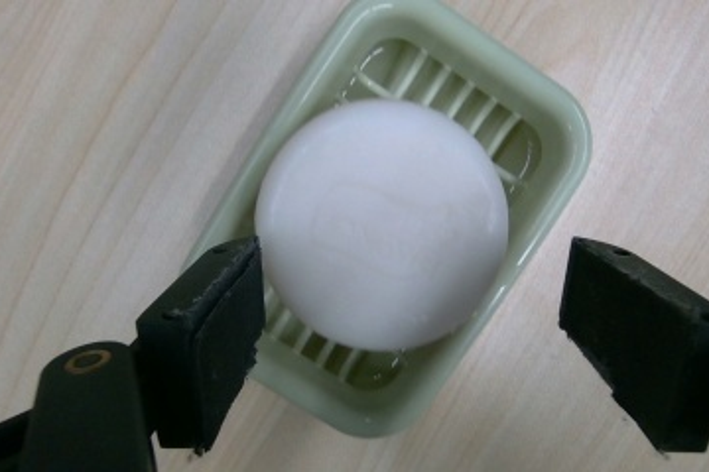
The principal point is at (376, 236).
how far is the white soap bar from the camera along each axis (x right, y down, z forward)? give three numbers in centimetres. (0.1, -0.5, 10.5)
